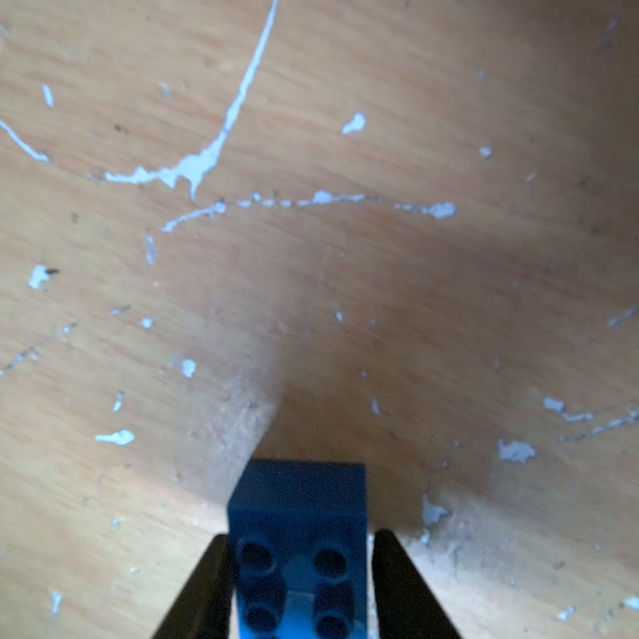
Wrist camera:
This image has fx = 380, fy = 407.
my fingertips and the blue brick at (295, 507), less than 0.04 metres apart? True or false?
true
